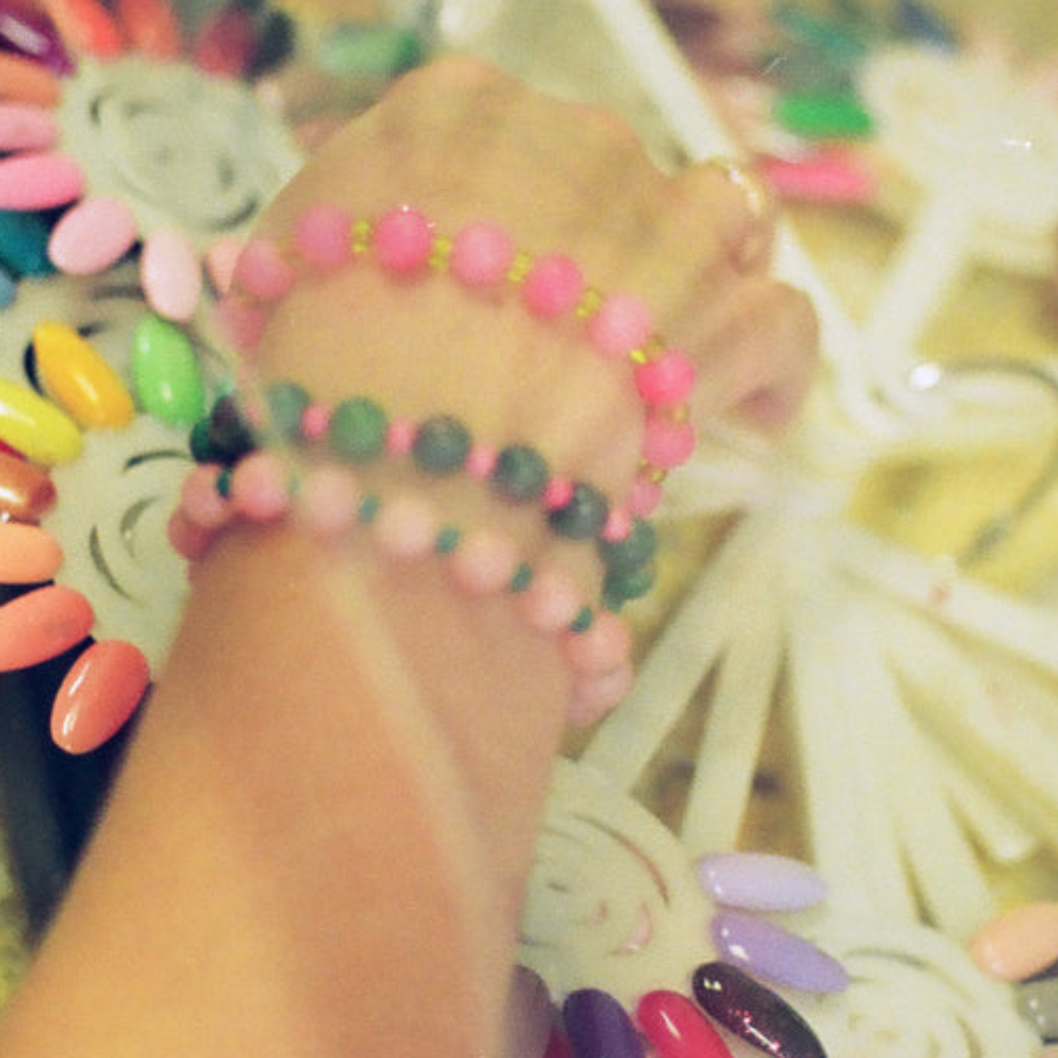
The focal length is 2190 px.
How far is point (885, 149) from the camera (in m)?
0.453
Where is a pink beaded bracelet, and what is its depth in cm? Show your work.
Position in the image: (482, 272)
Opposite edges: (249, 242), (690, 382)
Size in pixels = sqrt((690 - 249)^2 + (382 - 242)^2) = 463 px
True size ≈ 6.8 cm
Depth = focal length * true size / size in pixels = 2190 * 6.8 / 463 = 32.2 cm
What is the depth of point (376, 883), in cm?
29.4
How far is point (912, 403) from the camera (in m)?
0.411
